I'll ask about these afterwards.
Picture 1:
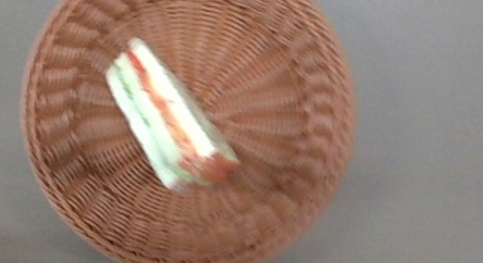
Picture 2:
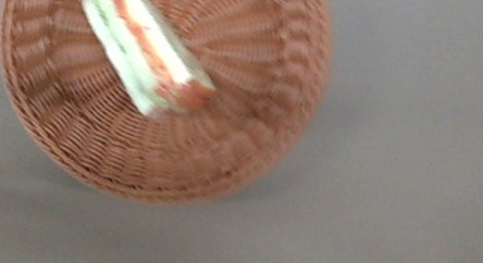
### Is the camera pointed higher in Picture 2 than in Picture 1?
no

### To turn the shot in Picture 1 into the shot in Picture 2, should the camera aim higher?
no

